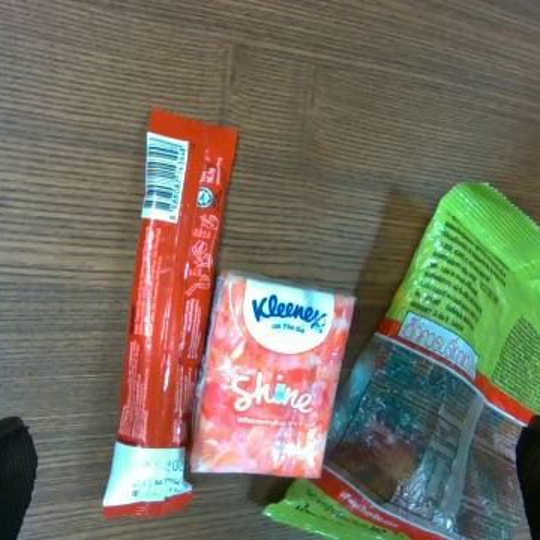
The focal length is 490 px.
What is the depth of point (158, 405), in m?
0.18
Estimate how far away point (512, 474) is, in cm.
25.0
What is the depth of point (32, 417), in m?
0.18
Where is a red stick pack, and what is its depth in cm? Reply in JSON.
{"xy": [192, 147], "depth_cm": 18.8}
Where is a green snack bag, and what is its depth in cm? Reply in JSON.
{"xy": [473, 360], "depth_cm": 22.2}
